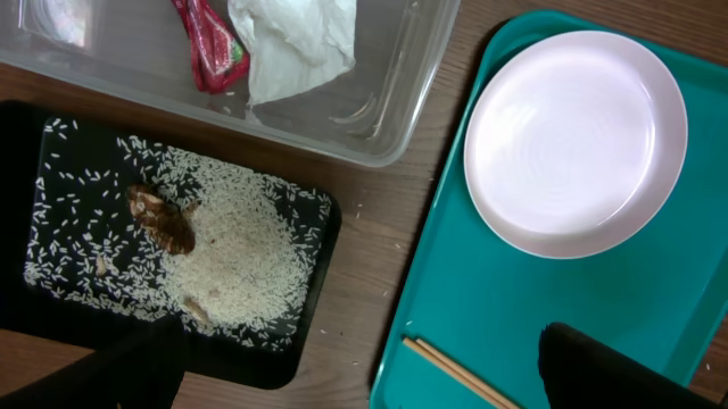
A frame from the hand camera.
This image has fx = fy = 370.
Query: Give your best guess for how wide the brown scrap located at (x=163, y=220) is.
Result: My estimate is 2.8 centimetres.
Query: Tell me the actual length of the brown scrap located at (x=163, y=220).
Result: It's about 7.3 centimetres long.
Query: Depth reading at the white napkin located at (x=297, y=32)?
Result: Roughly 26.4 centimetres from the viewpoint.
